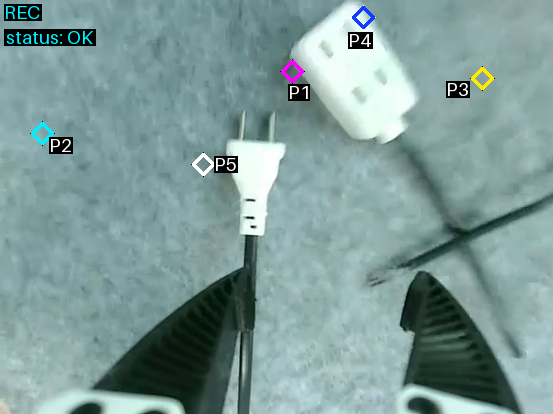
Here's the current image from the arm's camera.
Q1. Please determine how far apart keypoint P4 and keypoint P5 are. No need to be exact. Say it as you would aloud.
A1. eighty-six millimetres

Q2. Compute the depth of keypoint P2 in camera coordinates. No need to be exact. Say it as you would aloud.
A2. one hundred fifty-seven millimetres

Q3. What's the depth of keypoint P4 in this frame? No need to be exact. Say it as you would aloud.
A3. one hundred forty-eight millimetres

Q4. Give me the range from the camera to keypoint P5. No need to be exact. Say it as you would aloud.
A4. one hundred sixty-eight millimetres

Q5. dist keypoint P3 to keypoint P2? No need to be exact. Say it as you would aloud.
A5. one hundred eighty-nine millimetres

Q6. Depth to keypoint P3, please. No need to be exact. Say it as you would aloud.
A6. one hundred seventy-five millimetres

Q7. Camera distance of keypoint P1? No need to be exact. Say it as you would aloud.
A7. one hundred sixty-six millimetres

